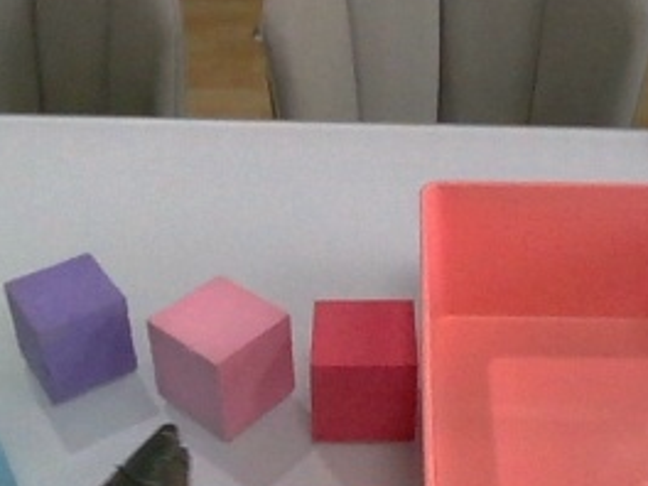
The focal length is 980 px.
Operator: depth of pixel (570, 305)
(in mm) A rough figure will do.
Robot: around 663 mm
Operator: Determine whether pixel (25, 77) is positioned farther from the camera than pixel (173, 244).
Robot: yes
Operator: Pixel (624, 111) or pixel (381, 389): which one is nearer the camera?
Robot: pixel (381, 389)
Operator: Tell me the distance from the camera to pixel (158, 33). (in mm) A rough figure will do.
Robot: around 1175 mm
